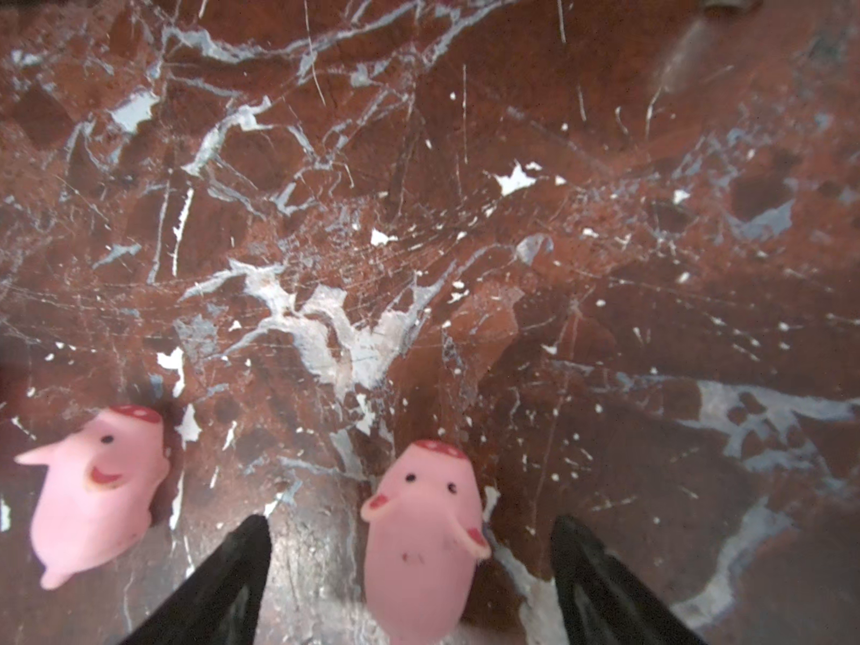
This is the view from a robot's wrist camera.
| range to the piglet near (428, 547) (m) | 0.10 |
